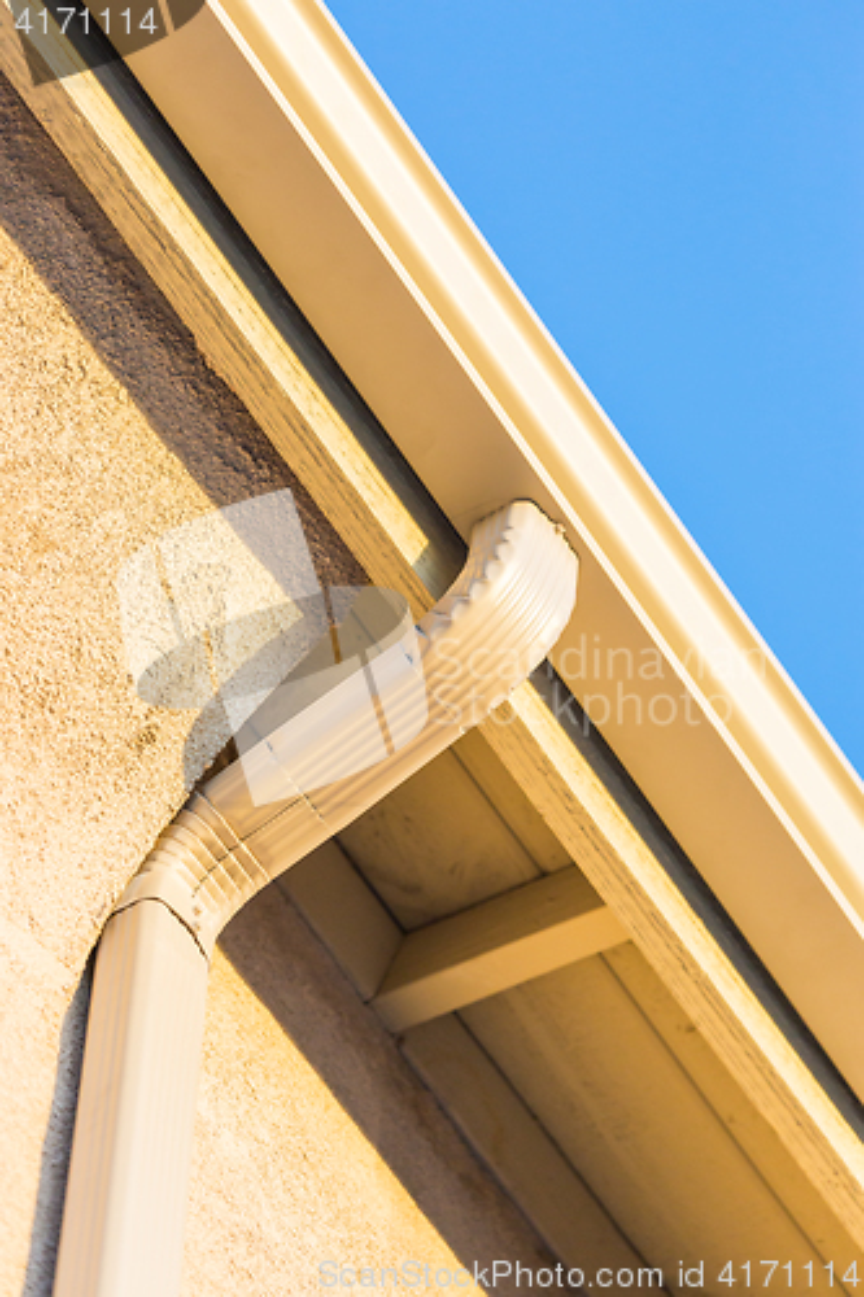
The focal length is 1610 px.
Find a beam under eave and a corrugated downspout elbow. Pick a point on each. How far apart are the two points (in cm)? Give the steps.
Beam under eave: at (496, 948), depth ≈ 154.0 cm
Corrugated downspout elbow: at (351, 730), depth ≈ 126.5 cm
Difference across the image ≈ 25.5 cm
Depth difference = 154.0 − 126.5 = 27.5 cm
Distance = √(difference across the image² + depth difference²) = √(25.5² + 27.5²) = 37.5 cm
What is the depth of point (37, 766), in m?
1.250
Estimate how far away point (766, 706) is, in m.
1.314
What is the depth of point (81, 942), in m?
1.247
